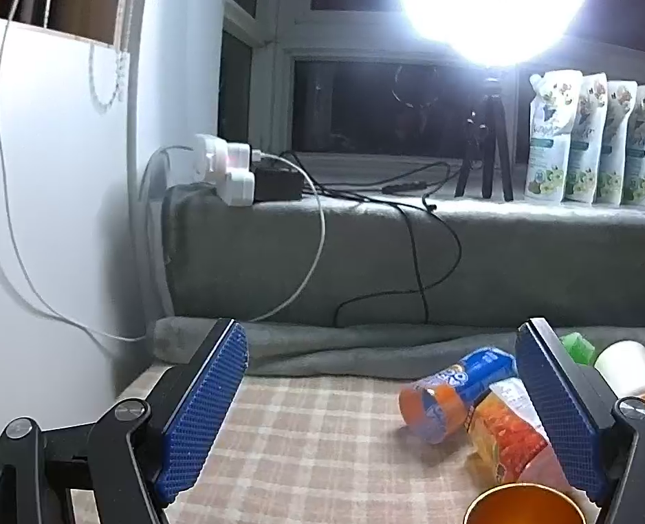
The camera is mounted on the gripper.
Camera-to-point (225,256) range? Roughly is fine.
53 cm
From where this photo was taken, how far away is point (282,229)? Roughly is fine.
50 cm
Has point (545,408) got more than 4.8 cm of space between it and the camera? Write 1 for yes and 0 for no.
1
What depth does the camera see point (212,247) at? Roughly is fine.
53 cm
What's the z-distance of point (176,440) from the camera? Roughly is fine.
8 cm
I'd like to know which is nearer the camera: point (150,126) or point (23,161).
Point (23,161)
